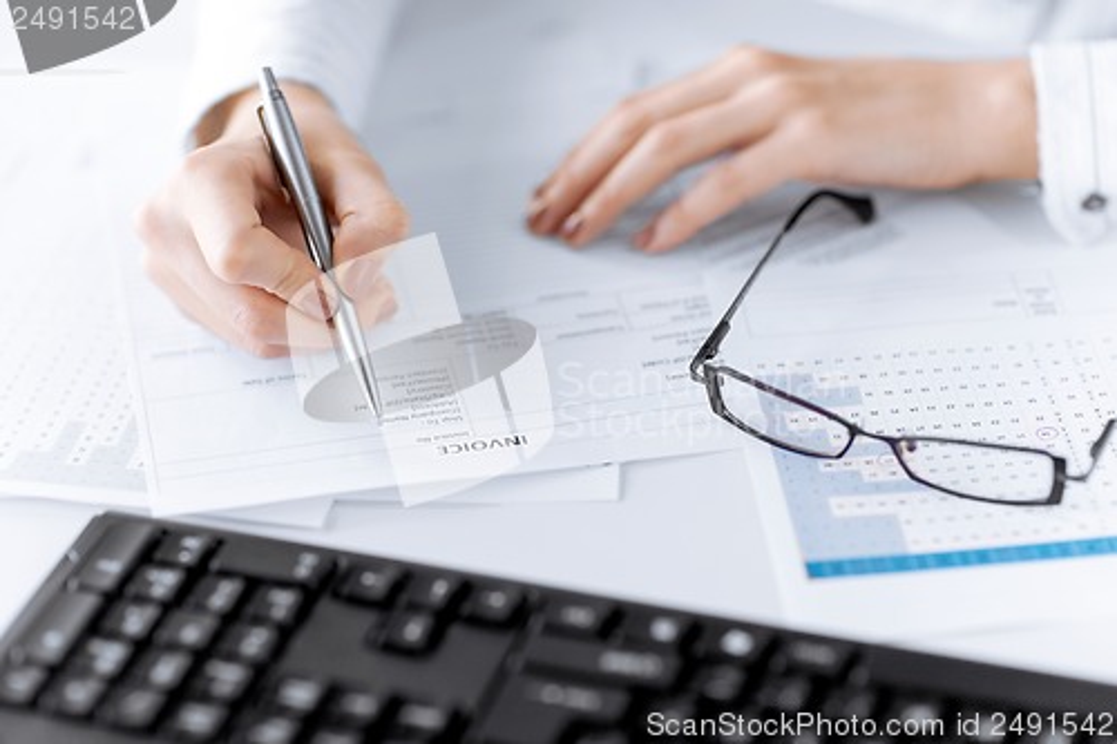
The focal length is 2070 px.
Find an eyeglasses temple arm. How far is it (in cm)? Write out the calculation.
Position in the image: (789, 224)
Edges: (691, 378), (845, 195)
Span in pixels = sqrt((845 - 691)^2 + (378 - 195)^2) = 239 px
Real span ≈ 8.7 cm
Distance = focal length * real span / span in pixels = 2070 * 8.7 / 239 = 75.4 cm
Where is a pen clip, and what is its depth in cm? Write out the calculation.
Position in the image: (273, 155)
Edges: (258, 106), (287, 202)
Span in pixels = sqrt((287 - 258)^2 + (202 - 106)^2) = 100 px
Real span ≈ 3.4 cm
Distance = focal length * real span / span in pixels = 2070 * 3.4 / 100 = 70.4 cm
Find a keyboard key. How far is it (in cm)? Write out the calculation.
Position in the image: (604, 662)
Edges: (526, 651), (678, 673)
Span in pixels = sqrt((678 - 526)^2 + (673 - 651)^2) = 154 px
Real span ≈ 4.0 cm
Distance = focal length * real span / span in pixels = 2070 * 4.0 / 154 = 53.8 cm
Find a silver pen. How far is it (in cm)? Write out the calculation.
Position in the image: (313, 224)
Edges: (264, 68), (376, 416)
Span in pixels = sqrt((376 - 264)^2 + (416 - 68)^2) = 366 px
Real span ≈ 12.1 cm
Distance = focal length * real span / span in pixels = 2070 * 12.1 / 366 = 68.4 cm
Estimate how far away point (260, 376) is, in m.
0.684
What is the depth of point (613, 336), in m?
0.695
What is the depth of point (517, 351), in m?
0.689
